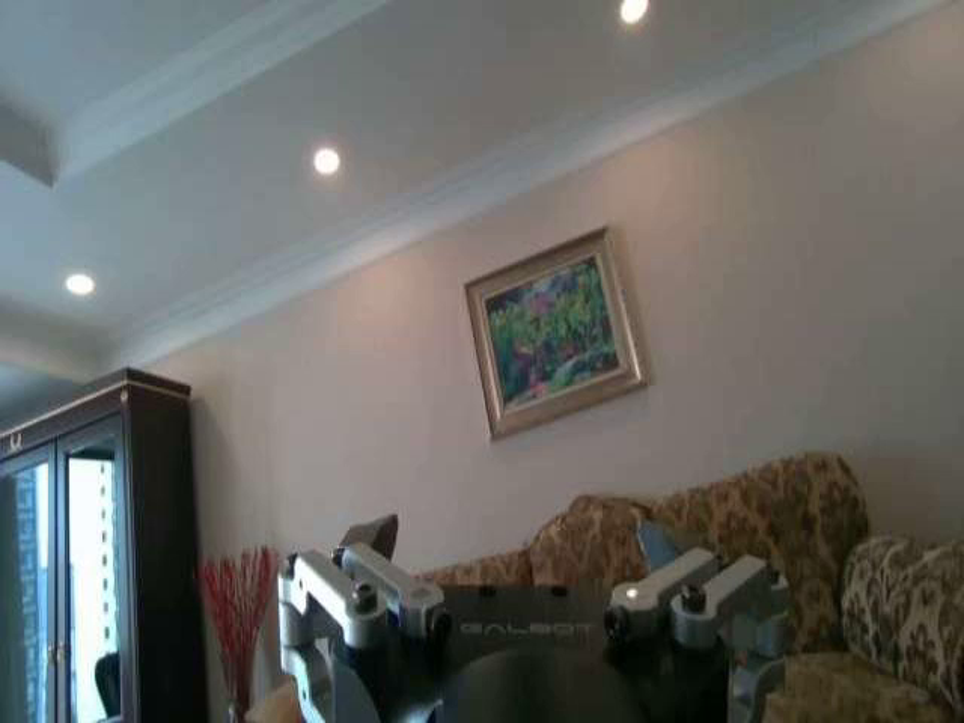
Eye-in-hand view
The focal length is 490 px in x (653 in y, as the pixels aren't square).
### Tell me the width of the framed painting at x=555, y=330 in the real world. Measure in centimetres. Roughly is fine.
79 centimetres wide.

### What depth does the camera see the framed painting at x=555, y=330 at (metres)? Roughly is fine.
It's roughly 2.54 metres from the lens.

